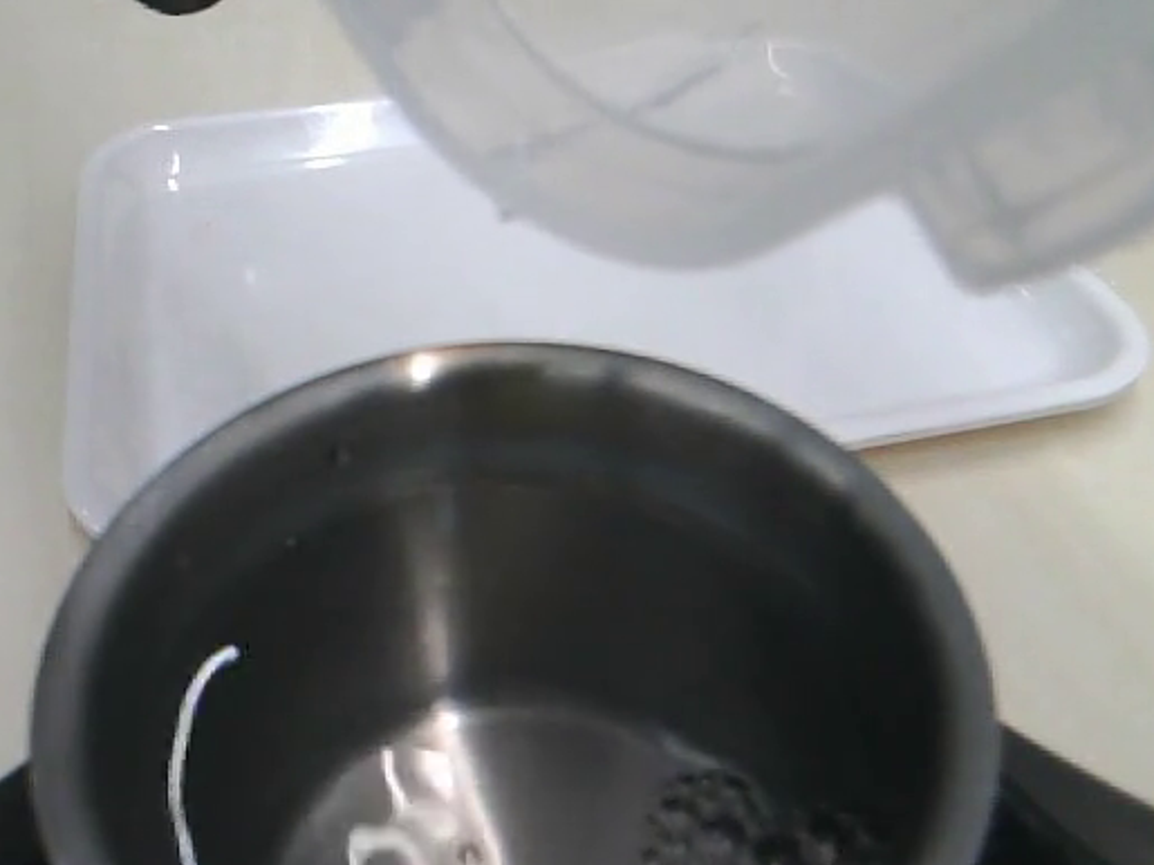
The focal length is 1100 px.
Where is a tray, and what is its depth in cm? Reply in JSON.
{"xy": [265, 247], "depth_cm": 32.7}
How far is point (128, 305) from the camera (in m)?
0.304
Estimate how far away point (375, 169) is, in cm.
36.0
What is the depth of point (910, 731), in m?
0.088
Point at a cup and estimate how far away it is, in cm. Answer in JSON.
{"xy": [86, 673], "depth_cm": 8.6}
